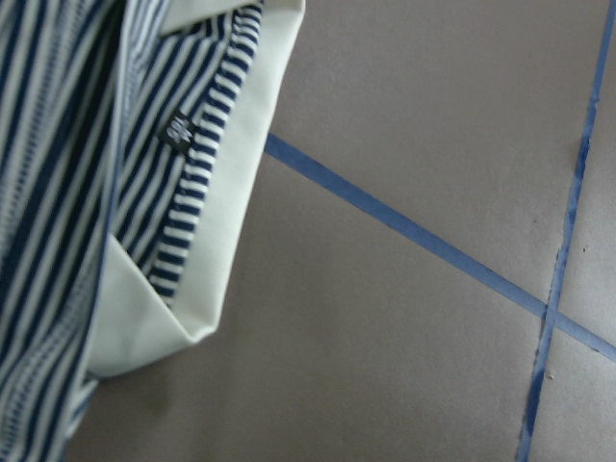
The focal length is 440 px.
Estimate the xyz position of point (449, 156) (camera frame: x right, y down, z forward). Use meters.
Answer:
(0.084, -0.044, 0.265)

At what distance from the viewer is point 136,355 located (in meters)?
0.161

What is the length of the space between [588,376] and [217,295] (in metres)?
0.275

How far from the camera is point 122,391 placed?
169 millimetres

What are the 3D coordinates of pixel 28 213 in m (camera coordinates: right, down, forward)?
(-0.095, -0.006, 0.151)

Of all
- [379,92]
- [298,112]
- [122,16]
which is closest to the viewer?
[122,16]

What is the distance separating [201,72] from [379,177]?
0.105 m

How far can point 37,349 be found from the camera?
149 mm

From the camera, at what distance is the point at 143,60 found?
0.570ft

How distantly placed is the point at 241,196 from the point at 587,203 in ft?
0.891

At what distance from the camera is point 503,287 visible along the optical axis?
10.81 inches

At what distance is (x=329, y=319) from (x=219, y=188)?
82mm

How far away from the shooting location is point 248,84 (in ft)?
0.632

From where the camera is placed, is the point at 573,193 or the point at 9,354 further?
the point at 573,193

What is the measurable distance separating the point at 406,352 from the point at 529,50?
231mm

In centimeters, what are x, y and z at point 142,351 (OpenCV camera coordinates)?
(-6.1, 4.5, 16.2)

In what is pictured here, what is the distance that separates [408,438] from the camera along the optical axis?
0.230 metres

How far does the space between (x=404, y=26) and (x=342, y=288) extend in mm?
157

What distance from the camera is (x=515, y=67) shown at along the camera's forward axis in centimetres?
30.3

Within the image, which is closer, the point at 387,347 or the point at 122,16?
the point at 122,16

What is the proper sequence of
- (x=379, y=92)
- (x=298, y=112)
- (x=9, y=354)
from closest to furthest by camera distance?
1. (x=9, y=354)
2. (x=298, y=112)
3. (x=379, y=92)

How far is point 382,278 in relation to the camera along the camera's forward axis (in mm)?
232

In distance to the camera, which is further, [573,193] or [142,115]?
[573,193]
